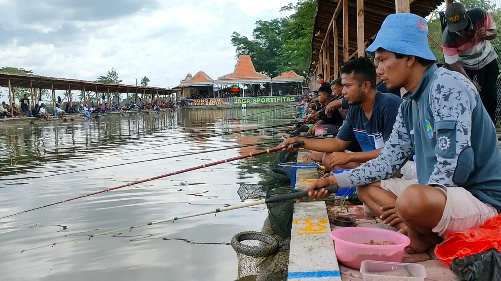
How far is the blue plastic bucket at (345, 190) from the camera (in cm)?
403.1
